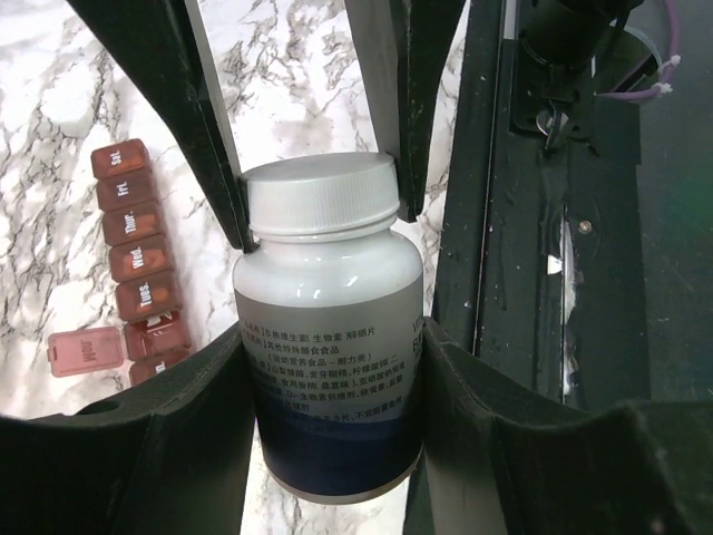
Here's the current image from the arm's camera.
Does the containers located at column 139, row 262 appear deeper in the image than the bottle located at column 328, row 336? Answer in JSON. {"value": true}
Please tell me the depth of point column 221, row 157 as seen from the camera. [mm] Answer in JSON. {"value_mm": 90}
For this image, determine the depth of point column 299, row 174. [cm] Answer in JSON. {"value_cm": 9.7}
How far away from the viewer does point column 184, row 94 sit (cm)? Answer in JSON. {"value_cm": 7.7}
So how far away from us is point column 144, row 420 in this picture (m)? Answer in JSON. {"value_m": 0.066}
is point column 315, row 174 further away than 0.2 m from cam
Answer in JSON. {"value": false}
